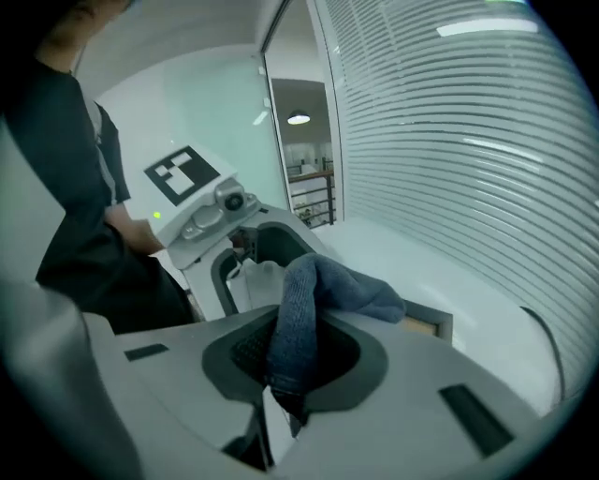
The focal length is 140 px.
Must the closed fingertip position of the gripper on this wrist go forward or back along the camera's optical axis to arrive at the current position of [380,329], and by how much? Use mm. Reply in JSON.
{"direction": "back", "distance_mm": 45}

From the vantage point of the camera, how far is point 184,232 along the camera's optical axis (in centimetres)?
9.3

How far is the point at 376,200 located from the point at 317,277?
0.431 m

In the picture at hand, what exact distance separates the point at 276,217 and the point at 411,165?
388 mm

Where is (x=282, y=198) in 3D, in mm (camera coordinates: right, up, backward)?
(-163, 348, -1269)

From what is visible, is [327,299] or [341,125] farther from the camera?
[341,125]

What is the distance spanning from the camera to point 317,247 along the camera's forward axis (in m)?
0.138

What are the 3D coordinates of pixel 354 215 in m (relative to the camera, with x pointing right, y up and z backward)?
(0.217, 0.082, -0.533)

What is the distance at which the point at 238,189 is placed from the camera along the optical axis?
11.2 centimetres

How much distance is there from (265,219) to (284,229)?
0.021 m

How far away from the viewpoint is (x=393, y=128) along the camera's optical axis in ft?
0.952

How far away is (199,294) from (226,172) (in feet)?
0.347

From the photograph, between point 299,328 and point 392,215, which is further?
point 392,215

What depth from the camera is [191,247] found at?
0.317ft

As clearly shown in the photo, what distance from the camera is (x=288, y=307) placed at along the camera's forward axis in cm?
7.9

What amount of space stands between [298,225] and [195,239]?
94 mm

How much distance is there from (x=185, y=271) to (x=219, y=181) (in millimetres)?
80

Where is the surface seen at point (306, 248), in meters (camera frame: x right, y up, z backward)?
(0.007, -0.013, -0.135)

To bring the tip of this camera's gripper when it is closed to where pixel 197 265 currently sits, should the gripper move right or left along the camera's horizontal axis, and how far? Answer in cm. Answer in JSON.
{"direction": "left", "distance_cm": 7.3}

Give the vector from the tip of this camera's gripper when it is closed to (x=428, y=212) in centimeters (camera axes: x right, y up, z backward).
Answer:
(33.8, 11.3, -17.8)

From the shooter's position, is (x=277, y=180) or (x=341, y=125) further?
(x=277, y=180)

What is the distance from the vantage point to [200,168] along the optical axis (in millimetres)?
102

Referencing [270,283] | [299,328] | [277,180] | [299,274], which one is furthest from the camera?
[277,180]

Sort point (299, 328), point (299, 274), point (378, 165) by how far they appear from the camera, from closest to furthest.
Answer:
point (299, 328) < point (299, 274) < point (378, 165)

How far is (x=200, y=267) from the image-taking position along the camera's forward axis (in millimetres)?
94

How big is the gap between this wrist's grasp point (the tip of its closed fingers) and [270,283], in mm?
74

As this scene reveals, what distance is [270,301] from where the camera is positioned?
6.07 inches
